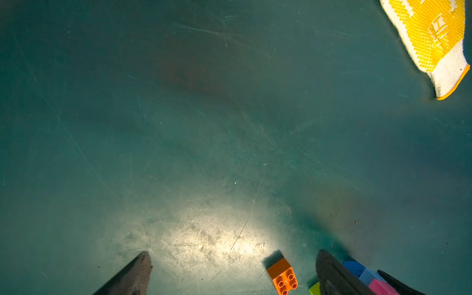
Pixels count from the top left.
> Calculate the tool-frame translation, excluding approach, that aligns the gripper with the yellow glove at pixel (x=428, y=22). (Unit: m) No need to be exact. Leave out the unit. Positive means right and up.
+0.28, +0.14
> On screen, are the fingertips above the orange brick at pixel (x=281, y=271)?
yes
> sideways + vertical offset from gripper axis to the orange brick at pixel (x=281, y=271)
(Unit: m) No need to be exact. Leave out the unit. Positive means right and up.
+0.07, -0.15
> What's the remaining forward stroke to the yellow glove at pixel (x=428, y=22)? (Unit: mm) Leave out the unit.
232
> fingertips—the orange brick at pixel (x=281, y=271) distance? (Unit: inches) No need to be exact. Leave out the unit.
7
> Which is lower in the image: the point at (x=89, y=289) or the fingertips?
the point at (x=89, y=289)
